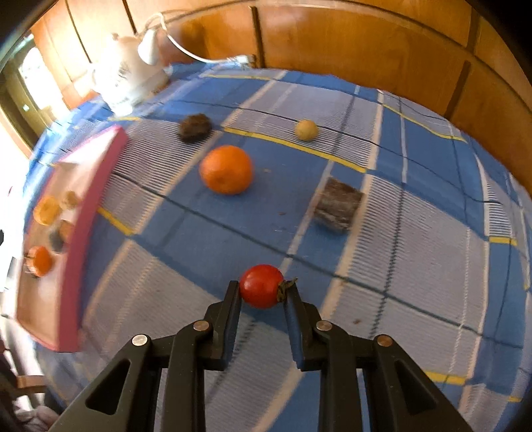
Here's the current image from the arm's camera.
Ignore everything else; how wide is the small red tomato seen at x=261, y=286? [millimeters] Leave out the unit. 22
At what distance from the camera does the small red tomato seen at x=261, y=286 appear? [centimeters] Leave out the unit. 10.4
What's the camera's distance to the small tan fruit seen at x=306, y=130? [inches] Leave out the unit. 7.2
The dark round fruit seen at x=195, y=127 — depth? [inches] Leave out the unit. 7.6
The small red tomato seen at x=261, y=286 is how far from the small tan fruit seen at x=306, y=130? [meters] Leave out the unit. 0.159
